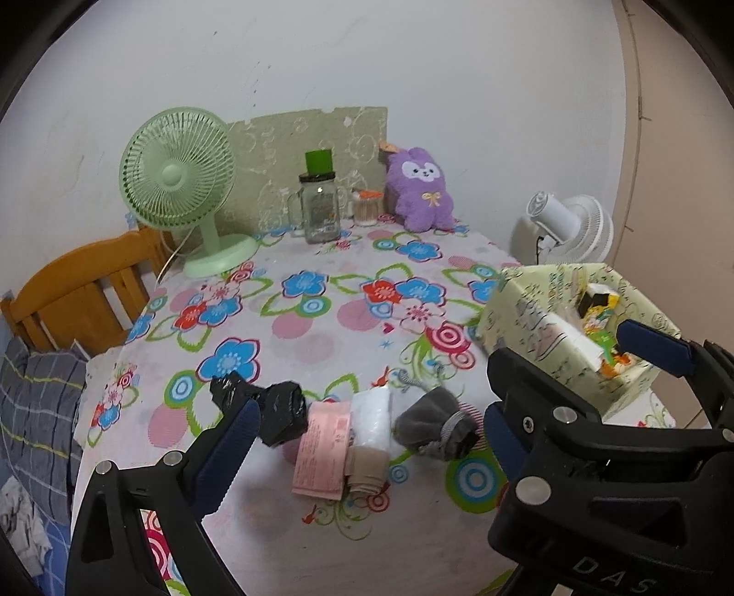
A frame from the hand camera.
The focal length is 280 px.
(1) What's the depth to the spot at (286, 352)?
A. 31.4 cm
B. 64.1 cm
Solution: A
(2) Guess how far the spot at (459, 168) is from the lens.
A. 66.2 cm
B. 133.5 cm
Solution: A
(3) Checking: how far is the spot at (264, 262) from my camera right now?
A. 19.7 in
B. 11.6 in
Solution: A
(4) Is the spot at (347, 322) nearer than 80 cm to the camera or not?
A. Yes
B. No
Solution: A
